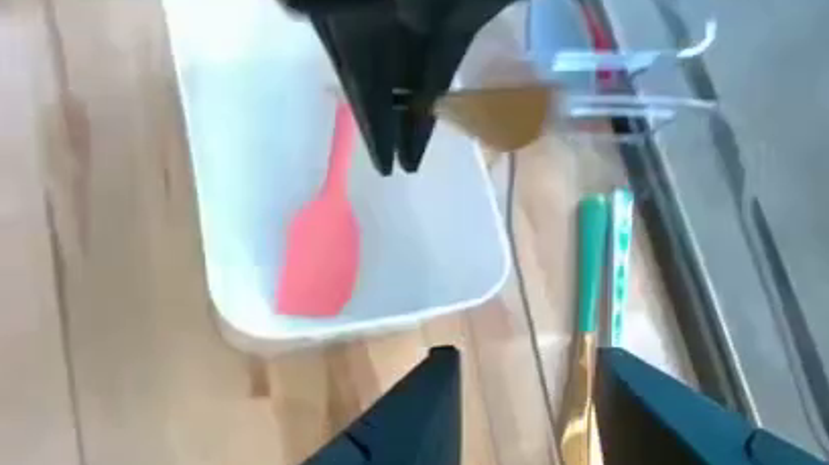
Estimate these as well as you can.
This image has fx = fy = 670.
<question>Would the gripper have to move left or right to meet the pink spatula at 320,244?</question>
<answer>Left</answer>
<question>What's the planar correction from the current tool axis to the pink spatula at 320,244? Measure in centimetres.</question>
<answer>Left 9.6 cm and down 5.6 cm</answer>
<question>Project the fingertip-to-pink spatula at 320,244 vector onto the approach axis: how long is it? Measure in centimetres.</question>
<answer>About 23.8 cm</answer>
